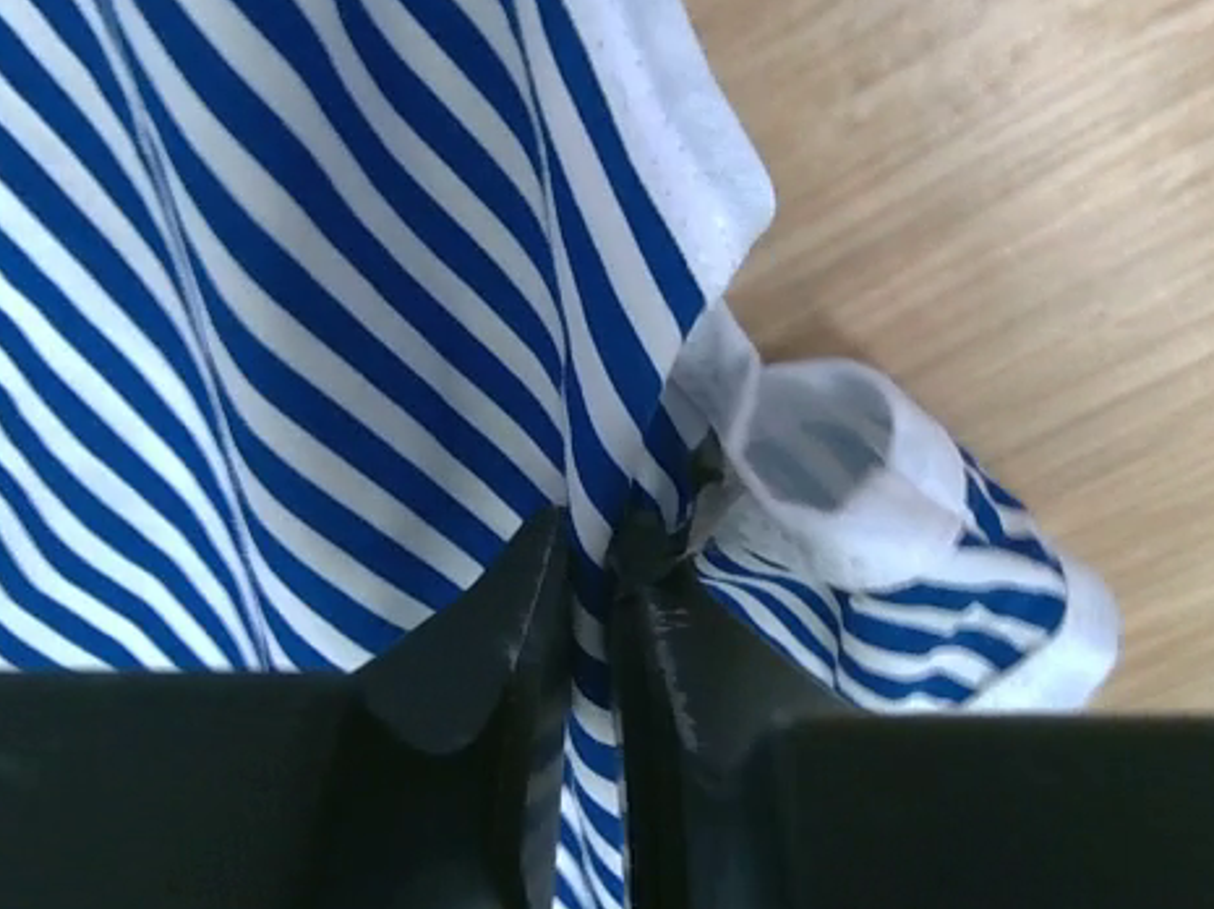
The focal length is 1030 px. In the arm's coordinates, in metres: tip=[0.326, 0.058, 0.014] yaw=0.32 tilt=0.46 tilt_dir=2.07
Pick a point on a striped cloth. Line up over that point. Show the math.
Striped cloth: at (251, 231)
Spot straight below the gripper: (587, 537)
Offset right in the image ≈ -0.043 m
Offset up in the image ≈ 0.045 m
Image right, in the arm's axes = (cos(yaw), sin(yaw)) = (cos(0.32), sin(0.32)) = (0.949, 0.315)
Image up, in the arm's axes = (-sin(yaw), cos(yaw)) = (-0.315, 0.949)
Move = offset right × image right + offset up × image up = -0.043 × (0.949, 0.315) + 0.045 × (-0.315, 0.949) = (-0.055, 0.029) m
Target = tip + move = (0.326, 0.058) + (-0.055, 0.029) = (0.271, 0.087) m
Distance to move = √((-0.055)² + 0.029²) = 0.062 m
Lined up before moving (within 0.02 m)? 0.062 ≥ 0.02, so no
